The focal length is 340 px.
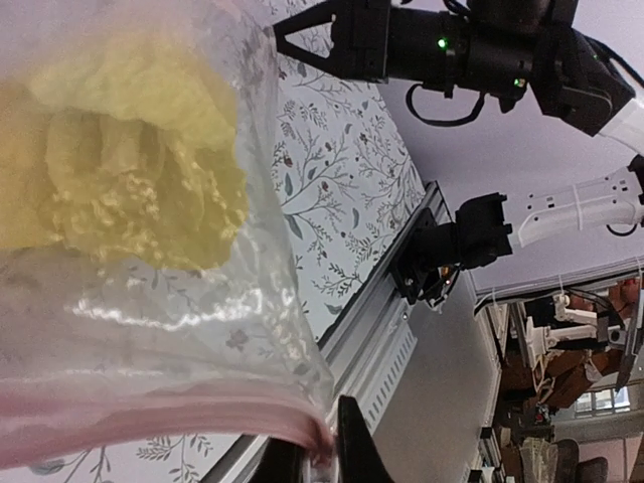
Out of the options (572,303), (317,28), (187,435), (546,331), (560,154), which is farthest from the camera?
(546,331)

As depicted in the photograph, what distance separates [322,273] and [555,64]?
0.273 m

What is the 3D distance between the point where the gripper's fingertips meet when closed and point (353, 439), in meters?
0.026

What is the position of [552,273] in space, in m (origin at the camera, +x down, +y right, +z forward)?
(0.077, 0.496, 0.610)

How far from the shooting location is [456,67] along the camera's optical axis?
20.5cm

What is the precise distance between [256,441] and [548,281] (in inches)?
26.13

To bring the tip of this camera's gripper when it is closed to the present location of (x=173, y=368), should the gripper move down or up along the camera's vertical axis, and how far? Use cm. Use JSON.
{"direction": "down", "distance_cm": 3.4}

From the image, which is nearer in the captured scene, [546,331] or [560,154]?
[560,154]

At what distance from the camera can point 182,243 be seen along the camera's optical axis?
0.682ft

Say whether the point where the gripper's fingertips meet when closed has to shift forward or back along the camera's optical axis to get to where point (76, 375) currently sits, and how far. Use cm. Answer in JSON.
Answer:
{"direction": "forward", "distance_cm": 5.6}

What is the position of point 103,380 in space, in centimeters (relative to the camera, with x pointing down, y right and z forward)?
(8.3, -12.5, 16.0)

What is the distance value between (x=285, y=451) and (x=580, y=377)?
15.672 feet

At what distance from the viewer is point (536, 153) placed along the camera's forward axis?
0.537 meters

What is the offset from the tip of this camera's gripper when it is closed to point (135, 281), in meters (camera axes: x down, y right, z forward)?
(-0.024, -0.114, 0.098)

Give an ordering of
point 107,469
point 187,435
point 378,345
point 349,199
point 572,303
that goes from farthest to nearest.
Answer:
point 572,303 → point 349,199 → point 378,345 → point 187,435 → point 107,469

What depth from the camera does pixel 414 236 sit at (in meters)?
0.496

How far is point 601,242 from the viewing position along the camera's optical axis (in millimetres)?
523

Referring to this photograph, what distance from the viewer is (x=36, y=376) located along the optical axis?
13.3 cm

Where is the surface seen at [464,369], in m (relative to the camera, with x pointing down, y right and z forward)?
(0.253, 0.278, 0.581)

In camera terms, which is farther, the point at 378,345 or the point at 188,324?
the point at 378,345

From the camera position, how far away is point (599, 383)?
3063 mm

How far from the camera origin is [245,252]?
0.868 feet

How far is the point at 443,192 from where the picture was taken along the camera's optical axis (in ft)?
2.206

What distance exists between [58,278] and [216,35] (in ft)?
0.847

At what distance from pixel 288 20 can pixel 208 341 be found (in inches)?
9.63

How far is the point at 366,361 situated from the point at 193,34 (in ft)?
1.220

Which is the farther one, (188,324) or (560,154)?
(560,154)
